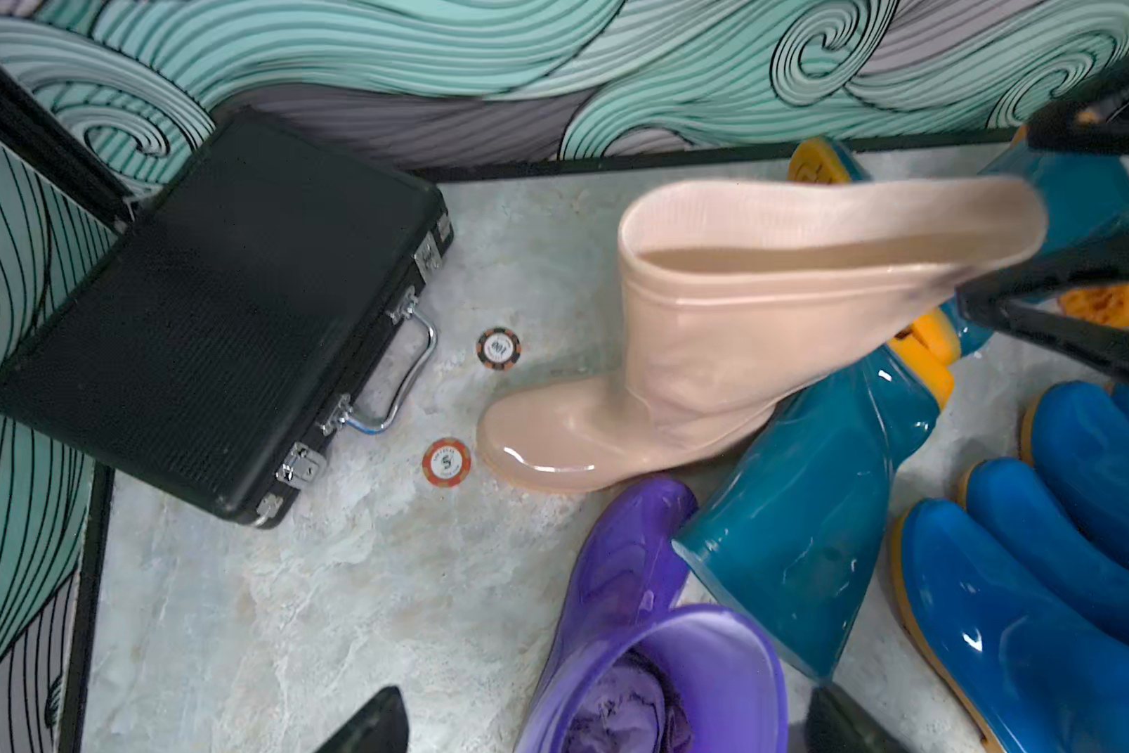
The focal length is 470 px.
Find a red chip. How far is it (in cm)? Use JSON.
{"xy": [445, 460], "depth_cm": 40.8}
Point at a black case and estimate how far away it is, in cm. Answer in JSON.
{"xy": [220, 306], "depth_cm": 36.9}
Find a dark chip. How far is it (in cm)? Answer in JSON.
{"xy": [499, 348], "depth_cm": 44.2}
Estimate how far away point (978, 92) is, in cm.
56.2
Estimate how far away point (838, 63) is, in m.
0.501
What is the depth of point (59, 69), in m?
0.381
